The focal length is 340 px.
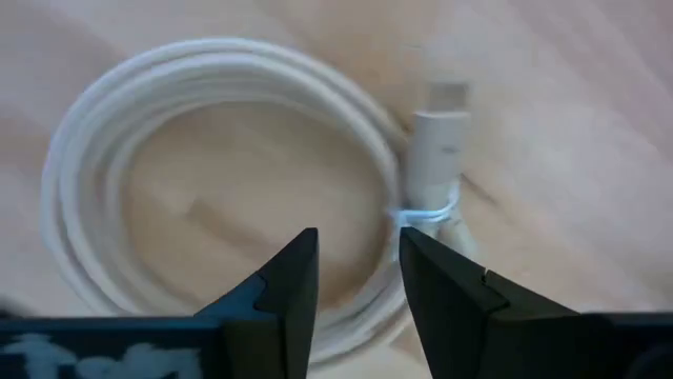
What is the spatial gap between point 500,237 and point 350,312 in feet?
0.229

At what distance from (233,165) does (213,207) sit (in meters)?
0.021

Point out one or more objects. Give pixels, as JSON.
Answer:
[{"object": "coiled white USB cable", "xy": [220, 180]}]

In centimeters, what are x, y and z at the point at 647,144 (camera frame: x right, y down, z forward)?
(11.5, -1.6, 12.4)

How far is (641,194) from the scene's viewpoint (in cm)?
13.1

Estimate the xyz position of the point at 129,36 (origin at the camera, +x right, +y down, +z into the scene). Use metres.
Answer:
(-0.072, -0.054, 0.120)

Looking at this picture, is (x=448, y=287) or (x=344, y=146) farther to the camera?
(x=344, y=146)

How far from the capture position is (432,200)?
124 millimetres

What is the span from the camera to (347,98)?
0.388ft

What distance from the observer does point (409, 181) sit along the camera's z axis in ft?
0.406

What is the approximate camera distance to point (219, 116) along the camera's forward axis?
5.08 inches

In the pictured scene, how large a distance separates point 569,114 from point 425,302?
8.7cm

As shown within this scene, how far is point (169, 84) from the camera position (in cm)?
11.7

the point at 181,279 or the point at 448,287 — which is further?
the point at 181,279

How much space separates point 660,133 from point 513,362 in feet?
0.394

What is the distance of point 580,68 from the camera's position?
115mm

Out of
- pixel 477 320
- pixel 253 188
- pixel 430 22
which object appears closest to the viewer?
pixel 477 320

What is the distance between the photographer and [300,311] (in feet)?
0.240
